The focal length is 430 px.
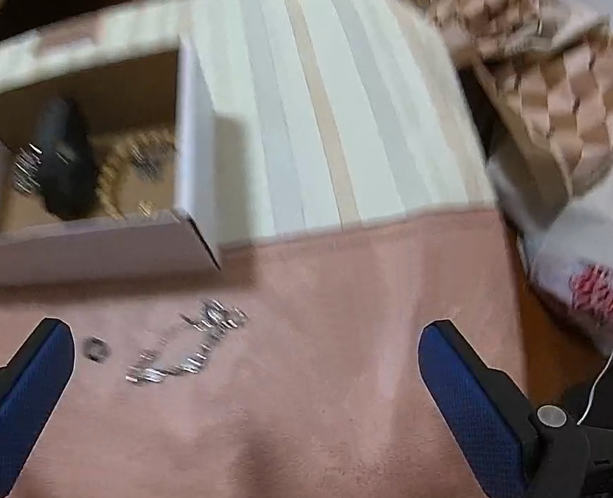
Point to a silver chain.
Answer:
[189, 347]

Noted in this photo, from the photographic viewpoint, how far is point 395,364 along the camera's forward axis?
0.742 feet

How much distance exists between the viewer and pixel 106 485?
0.653 ft

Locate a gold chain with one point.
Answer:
[115,174]

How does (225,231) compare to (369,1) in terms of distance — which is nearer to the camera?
(225,231)

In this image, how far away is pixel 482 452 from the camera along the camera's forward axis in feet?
0.259

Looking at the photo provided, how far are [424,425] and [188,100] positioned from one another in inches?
8.28

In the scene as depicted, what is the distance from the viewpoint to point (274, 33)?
0.323 m

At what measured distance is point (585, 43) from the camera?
538 mm

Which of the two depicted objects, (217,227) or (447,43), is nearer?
(217,227)

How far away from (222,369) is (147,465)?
0.230ft

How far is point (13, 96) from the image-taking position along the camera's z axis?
23.4 cm

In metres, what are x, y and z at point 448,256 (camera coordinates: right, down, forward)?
(0.085, 0.006, 0.249)

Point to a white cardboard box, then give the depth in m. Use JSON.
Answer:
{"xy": [80, 248], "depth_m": 0.199}

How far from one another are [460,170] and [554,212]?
1.438ft

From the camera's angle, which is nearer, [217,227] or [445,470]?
[445,470]

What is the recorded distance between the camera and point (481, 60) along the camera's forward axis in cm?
56.1

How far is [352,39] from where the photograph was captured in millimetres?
314

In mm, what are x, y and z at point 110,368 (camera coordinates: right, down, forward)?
(-110, 72, 226)

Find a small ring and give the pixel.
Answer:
(96, 348)

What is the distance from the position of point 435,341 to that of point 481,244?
166mm
